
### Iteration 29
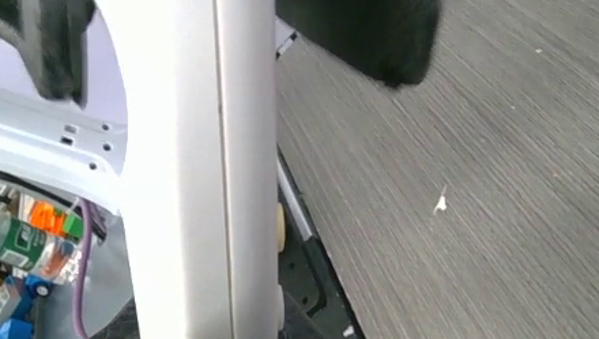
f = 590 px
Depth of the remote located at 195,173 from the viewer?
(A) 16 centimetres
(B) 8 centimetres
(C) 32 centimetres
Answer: (B) 8 centimetres

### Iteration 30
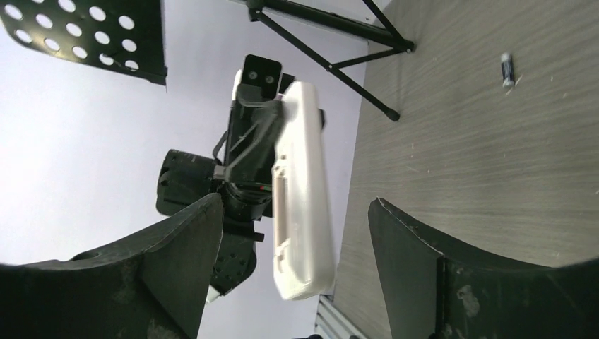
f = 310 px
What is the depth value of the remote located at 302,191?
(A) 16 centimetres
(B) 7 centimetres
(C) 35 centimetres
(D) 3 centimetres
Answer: (A) 16 centimetres
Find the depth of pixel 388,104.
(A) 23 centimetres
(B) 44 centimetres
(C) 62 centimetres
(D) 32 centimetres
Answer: (C) 62 centimetres
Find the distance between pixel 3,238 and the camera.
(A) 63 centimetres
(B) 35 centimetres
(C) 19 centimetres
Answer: (A) 63 centimetres

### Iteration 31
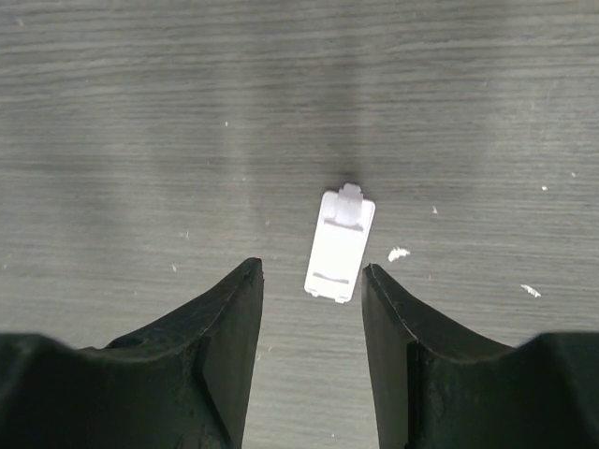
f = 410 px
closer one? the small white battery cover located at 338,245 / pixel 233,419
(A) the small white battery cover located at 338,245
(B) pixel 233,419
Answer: (B) pixel 233,419
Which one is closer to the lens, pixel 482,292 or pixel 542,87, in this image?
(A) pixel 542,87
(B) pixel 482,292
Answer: (A) pixel 542,87
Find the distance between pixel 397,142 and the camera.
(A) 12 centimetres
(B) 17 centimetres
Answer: (B) 17 centimetres
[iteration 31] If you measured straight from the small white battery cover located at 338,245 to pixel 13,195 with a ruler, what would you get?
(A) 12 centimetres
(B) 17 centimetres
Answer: (B) 17 centimetres
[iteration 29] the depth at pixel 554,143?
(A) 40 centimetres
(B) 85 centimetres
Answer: (A) 40 centimetres
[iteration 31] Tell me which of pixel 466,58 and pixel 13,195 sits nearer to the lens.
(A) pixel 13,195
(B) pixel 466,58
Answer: (B) pixel 466,58
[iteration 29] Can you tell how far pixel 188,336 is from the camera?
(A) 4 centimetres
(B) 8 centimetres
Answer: (B) 8 centimetres
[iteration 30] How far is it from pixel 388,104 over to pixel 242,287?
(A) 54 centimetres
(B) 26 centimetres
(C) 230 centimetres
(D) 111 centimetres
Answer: (A) 54 centimetres
